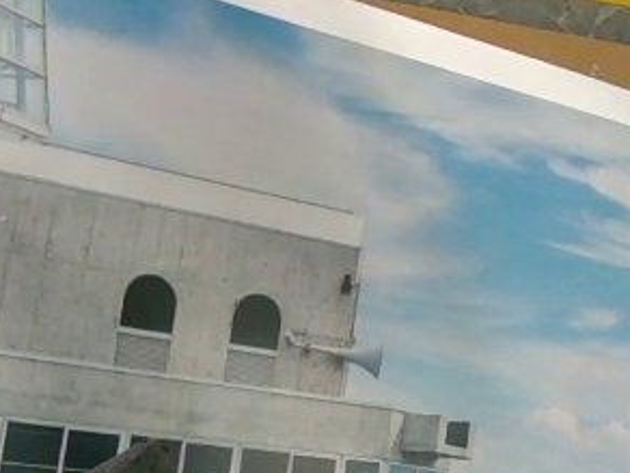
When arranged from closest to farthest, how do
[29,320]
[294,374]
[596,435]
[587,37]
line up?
[29,320]
[294,374]
[596,435]
[587,37]

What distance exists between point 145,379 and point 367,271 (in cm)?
8.4

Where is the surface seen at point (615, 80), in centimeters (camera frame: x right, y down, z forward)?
(12.3, -6.3, 37.5)

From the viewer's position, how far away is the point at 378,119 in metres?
0.340

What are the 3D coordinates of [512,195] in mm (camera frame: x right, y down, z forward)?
(76, -15, 352)

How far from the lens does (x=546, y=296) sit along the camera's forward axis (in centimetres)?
35.1

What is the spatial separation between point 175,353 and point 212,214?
0.154 ft

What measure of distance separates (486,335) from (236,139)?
11.3 cm

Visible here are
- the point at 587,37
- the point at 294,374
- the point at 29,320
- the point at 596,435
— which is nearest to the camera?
the point at 29,320

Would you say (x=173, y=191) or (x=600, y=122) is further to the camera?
(x=600, y=122)

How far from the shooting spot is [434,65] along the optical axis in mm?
350

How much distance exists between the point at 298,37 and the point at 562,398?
16.4 centimetres

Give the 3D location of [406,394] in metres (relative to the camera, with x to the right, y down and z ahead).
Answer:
(0.033, 0.056, 0.328)

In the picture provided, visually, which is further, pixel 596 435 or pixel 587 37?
pixel 587 37

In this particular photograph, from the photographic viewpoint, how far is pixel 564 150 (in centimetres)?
36.2

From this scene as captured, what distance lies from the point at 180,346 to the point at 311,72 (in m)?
0.105

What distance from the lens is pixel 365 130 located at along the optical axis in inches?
13.32

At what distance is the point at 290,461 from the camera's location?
12.32 inches

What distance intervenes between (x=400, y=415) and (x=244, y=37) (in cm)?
14.0

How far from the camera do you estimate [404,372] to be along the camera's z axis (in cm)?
32.9

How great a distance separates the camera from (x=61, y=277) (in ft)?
0.988

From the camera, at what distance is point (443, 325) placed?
0.336m
